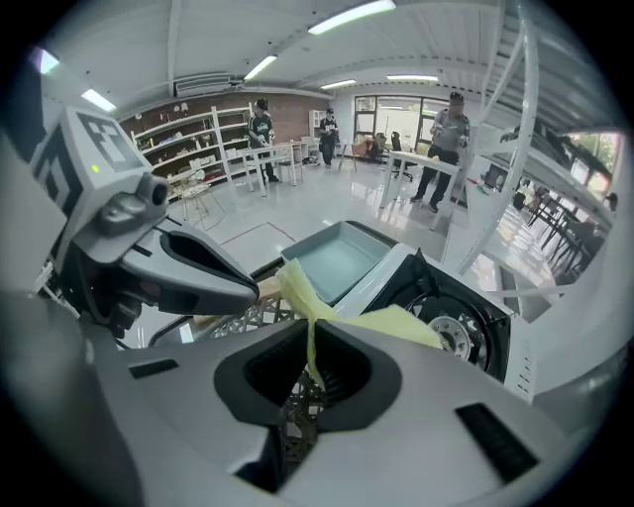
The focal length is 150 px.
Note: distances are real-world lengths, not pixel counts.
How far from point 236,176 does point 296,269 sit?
451.7cm

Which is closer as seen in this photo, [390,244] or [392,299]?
[392,299]

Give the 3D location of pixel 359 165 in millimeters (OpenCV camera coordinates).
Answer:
(1323, -2364, 3918)

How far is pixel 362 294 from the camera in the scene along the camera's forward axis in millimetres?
186

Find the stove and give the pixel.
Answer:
[458,332]

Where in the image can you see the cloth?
(398, 324)

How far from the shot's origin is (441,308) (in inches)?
6.04

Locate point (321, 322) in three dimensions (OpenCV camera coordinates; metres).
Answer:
(0.005, 0.053, 0.097)

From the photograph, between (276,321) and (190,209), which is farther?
(190,209)

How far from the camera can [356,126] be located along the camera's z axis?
407.1 centimetres

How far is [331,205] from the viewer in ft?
6.79

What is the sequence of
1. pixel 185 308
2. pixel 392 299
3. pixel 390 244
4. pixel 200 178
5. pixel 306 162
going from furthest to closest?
pixel 306 162 → pixel 200 178 → pixel 390 244 → pixel 392 299 → pixel 185 308

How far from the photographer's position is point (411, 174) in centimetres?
313.1

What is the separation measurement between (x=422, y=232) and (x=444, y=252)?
509 millimetres

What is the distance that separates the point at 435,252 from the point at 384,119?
460.6 centimetres

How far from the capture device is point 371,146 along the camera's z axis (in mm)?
3853

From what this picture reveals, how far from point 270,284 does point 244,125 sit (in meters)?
4.69

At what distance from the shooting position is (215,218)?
6.408ft

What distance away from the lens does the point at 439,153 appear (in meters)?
1.46
